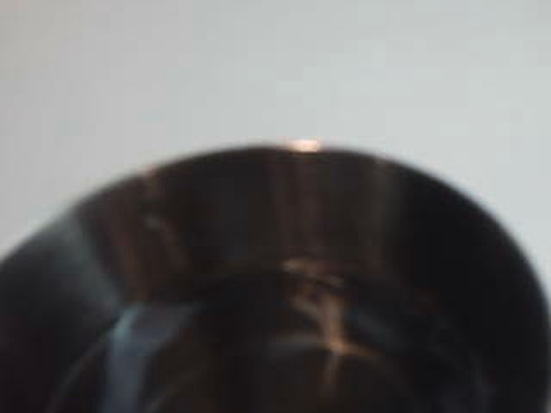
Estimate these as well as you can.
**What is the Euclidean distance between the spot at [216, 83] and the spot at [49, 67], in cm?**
8.3 centimetres

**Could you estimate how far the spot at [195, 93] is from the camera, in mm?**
328 millimetres

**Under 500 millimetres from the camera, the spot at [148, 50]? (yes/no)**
yes

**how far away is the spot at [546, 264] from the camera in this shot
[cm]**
21.8 centimetres

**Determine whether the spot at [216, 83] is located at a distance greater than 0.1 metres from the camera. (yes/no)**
yes

